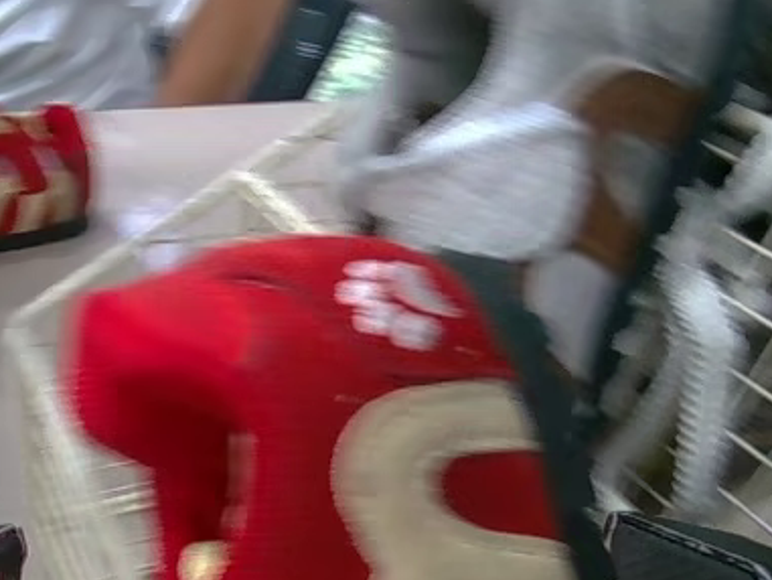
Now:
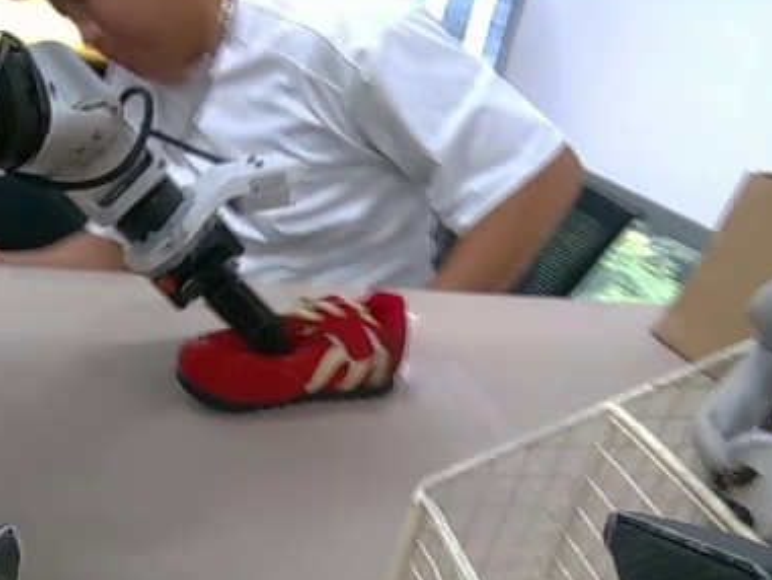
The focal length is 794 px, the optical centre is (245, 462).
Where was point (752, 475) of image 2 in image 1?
[375, 224]
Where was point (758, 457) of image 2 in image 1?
[377, 196]
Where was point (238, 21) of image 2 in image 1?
out of view
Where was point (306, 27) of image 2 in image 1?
out of view
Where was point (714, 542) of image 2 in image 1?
on the gripper
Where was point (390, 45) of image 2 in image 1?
out of view
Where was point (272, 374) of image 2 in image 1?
out of view
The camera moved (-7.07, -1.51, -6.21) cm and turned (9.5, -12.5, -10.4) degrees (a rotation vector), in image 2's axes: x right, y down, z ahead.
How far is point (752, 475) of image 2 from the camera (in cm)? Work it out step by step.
In image 1: (375, 224)
Lens distortion: too large to triangulate
Depth by eye ≈ 20.6 cm
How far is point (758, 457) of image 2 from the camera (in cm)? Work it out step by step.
In image 1: (377, 196)
Lens distortion: too large to triangulate
Depth by eye ≈ 20.0 cm
